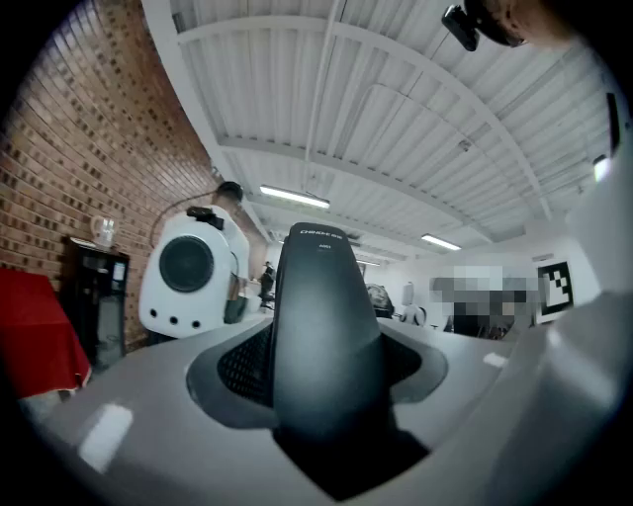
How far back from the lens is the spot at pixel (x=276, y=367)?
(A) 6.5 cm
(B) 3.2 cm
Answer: A
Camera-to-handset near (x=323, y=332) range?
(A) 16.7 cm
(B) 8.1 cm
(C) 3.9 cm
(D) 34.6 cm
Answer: B
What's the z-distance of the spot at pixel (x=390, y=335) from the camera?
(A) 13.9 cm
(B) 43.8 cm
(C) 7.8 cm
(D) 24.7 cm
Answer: C
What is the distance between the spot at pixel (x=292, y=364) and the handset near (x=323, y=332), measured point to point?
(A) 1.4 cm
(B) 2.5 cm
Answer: B
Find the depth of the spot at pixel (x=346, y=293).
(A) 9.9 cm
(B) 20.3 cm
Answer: A
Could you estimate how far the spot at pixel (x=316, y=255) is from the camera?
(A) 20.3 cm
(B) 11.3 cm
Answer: B
